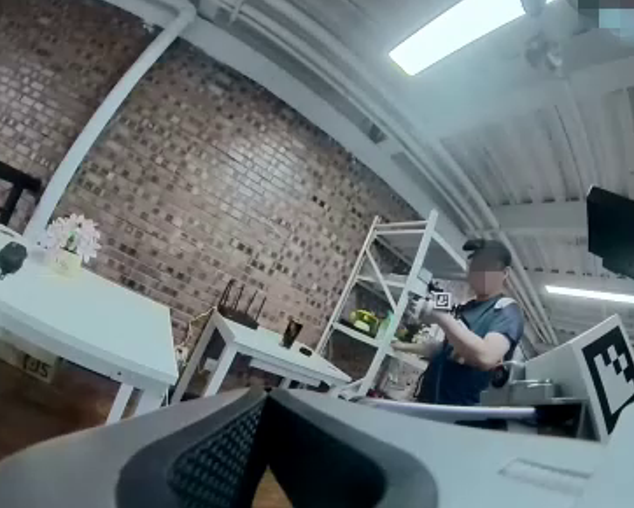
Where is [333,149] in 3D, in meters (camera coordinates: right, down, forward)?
(0.153, -0.853, 2.119)

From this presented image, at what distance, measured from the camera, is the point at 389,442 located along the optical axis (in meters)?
0.072

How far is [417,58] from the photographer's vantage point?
1197 millimetres

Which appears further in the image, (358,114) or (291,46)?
(358,114)

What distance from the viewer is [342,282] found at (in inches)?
86.49

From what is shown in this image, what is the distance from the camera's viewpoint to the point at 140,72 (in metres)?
1.207

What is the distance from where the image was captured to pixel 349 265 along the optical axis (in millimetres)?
2231

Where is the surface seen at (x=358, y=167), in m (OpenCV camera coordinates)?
(0.367, -0.744, 2.258)

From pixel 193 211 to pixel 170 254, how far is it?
1.052 feet

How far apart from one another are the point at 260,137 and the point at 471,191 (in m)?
1.886

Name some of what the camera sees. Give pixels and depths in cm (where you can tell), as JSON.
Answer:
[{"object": "glasses case", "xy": [13, 261]}, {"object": "distant table", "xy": [90, 309], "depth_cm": 52.2}]

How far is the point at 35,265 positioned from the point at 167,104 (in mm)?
1397

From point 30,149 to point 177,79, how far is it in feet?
3.554

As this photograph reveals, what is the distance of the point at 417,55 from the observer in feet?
3.871

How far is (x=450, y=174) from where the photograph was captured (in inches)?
96.31

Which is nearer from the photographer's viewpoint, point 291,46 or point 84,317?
point 84,317

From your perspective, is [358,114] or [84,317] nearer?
[84,317]

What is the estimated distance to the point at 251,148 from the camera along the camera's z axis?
175.4 cm
